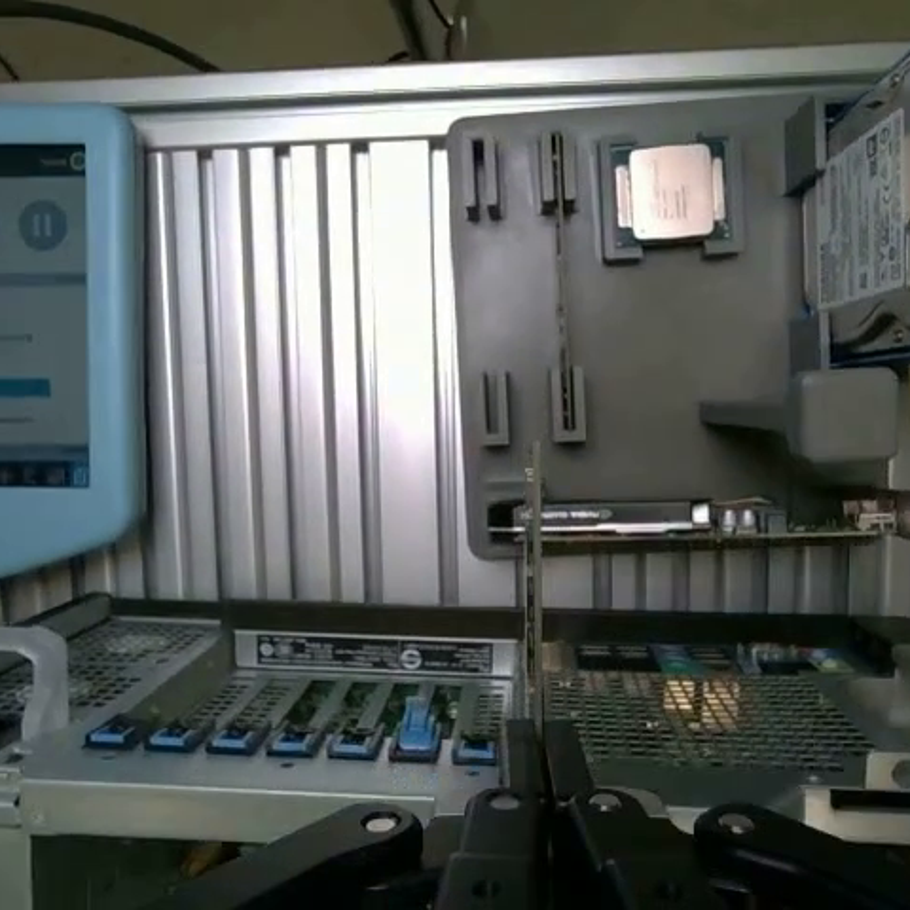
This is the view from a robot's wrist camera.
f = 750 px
Left or right: in which direction does the processor chip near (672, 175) need to move to be horizontally centred, with the camera kept still? left
Is the processor chip thinner than 0.084 m across? (yes/no) Yes.
Which direction in the image, down or up, should the processor chip be moved toward the grey holder near (48, 711)? down
Toward which side of the frame must the processor chip be moved to get to the grey holder near (48, 711)? Say left or right. left
